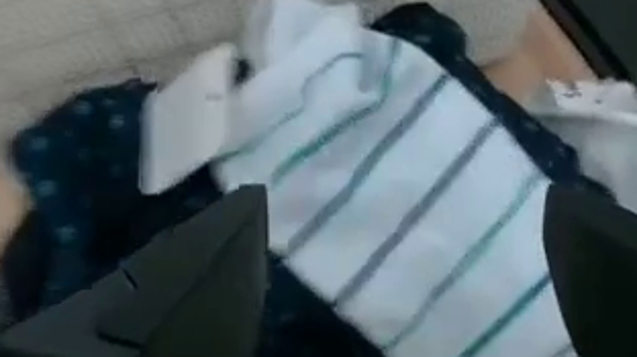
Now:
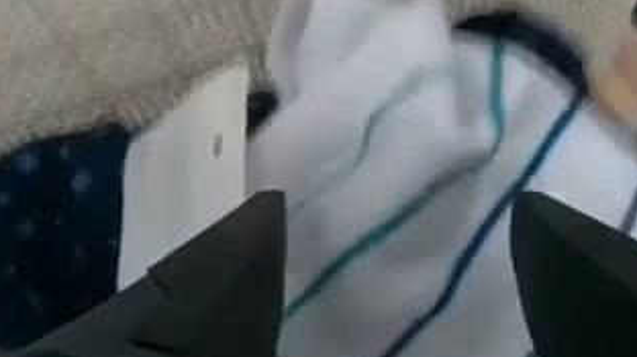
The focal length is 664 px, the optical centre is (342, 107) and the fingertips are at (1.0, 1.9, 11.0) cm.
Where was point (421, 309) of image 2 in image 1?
[331, 197]
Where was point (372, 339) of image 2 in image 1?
[304, 215]
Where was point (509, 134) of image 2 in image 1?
[393, 95]
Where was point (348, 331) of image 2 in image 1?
[289, 209]
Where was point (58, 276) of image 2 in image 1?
[103, 183]
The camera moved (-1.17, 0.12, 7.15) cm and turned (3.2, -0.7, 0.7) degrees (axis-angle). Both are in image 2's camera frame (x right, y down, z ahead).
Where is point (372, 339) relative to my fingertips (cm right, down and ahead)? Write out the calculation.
Same point in image 1: (304, 215)
Lens distortion: small
Without the rotation = (304, 215) rotated by (-3.2, 0.7, -0.7) degrees = (313, 254)
Disparity in y = 254 - 339 = -85 px
Pixels from centre = 254 - 107 = 147 px
Depth = (focal length × move down - pixels from centre × move ahead) / disparity = (664 × 0.12 - 147 × 7.15) / (-85) = (79.68 - 1051.05) / (-85) = -971.37 / (-85) = 11.4 cm
Right of the camera = (x - centre x) × depth / focal length = (372 - 342) × 11.4 / 664 = 0.5 cm
Down from the camera = (y - centre y) × depth / focal length = (339 - 107) × 11.4 / 664 = 4.0 cm
From the fingertips = (right, down, depth) - fingertips = (0.5, 4.0, 11.4) - (1.0, 1.9, 11.0) = (-0.5, 2.1, 0.4) cm
Between the fingers? no
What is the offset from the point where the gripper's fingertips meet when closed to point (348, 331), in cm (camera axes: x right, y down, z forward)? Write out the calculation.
Same point in image 1: (289, 209)
Lens distortion: small
Without the rotation = (289, 209) rotated by (-3.2, 0.7, -0.7) degrees = (298, 248)
Disparity in y = 248 - 331 = -83 px
Pixels from centre = 248 - 107 = 141 px
Depth = (focal length × move down - pixels from centre × move ahead) / disparity = (664 × 0.12 - 141 × 7.15) / (-83) = (79.68 - 1008.15) / (-83) = -928.47 / (-83) = 11.2 cm
Right of the camera = (x - centre x) × depth / focal length = (348 - 342) × 11.2 / 664 = 0.1 cm
Down from the camera = (y - centre y) × depth / focal length = (331 - 107) × 11.2 / 664 = 3.8 cm
From the fingertips = (right, down, depth) - fingertips = (0.1, 3.8, 11.2) - (1.0, 1.9, 11.0) = (-0.9, 1.9, 0.2) cm
Between the fingers? no
